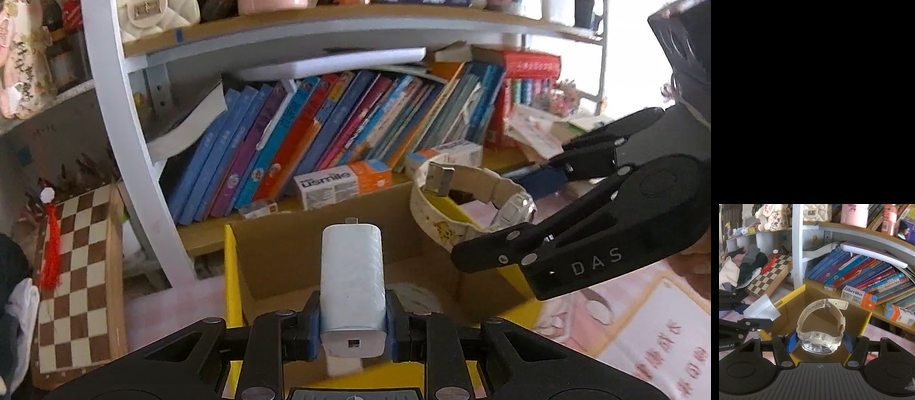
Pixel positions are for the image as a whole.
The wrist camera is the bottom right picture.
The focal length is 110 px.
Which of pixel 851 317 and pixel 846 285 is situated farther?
pixel 846 285

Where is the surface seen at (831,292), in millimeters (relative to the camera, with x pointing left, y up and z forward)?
(-63, 40, 492)

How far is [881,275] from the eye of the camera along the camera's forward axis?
37.4cm

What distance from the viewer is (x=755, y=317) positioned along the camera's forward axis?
0.502 feet

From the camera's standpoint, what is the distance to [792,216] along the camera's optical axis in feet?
1.105

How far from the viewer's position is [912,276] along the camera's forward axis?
0.317 metres

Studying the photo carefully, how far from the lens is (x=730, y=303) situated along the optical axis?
0.143 meters

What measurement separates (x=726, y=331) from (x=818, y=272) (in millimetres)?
479

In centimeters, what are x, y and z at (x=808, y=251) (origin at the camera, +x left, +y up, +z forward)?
(3.6, 21.2, 44.2)

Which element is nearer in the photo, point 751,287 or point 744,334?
point 744,334

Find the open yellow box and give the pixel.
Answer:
(867, 316)

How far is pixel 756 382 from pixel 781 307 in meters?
0.301

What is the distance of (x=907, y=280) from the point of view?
330 mm

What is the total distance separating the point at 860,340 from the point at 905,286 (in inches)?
16.27

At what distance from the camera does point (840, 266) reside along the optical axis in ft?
1.496

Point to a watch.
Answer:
[821,324]

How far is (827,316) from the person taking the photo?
0.400 metres

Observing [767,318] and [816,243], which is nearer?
[767,318]

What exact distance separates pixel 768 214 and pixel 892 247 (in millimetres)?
579
